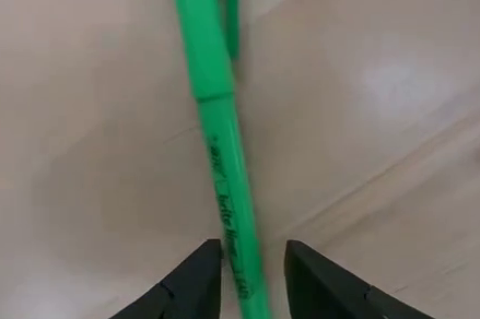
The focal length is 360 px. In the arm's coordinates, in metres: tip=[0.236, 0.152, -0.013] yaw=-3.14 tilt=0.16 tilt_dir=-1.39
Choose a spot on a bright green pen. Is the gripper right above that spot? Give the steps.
Bright green pen: pixel (224, 161)
Where the gripper would land: (259, 258)
Offset right in the image ≈ -0.010 m
Offset up in the image ≈ 0.031 m
Image right, in the arm's axes = (cos(yaw), sin(yaw)) = (cos(-3.14), sin(-3.14)) = (-1.000, -0.002)
Image up, in the arm's axes = (-sin(yaw), cos(yaw)) = (0.002, -1.000)
Move = offset right * image right + offset up * image up = -0.010 * (-1.000, -0.002) + 0.031 * (0.002, -1.000) = (0.010, -0.031) m
Target = tip + move = (0.236, 0.152) + (0.010, -0.031) = (0.246, 0.121) m
Distance to move = sqrt(0.010^2 + (-0.031)^2) = 0.033 m
Lined up (within 0.02 m)? 0.033 >= 0.02, so no
